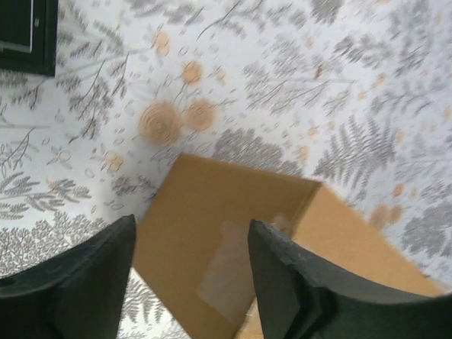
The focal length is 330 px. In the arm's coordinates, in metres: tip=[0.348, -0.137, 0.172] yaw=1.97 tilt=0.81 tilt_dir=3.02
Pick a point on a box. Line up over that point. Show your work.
Box: pixel (215, 194)
Where the gripper would land: (109, 176)
Error right in the picture ≈ 0.055 m
Error up in the picture ≈ -0.004 m
Picture right, in the arm's axes = (cos(yaw), sin(yaw)) = (cos(1.97), sin(1.97)) = (-0.389, 0.921)
Picture up, in the arm's axes = (-sin(yaw), cos(yaw)) = (-0.921, -0.389)
Move = error right × picture right + error up × picture up = 0.055 × (-0.389, 0.921) + (-0.004) × (-0.921, -0.389) = (-0.018, 0.052) m
Goal = tip + move = (0.348, -0.137) + (-0.018, 0.052) = (0.330, -0.085) m
Length of the move = √((-0.018)² + 0.052²) = 0.055 m
Lined up already (within 0.02 m)? 0.055 ≥ 0.02, so no
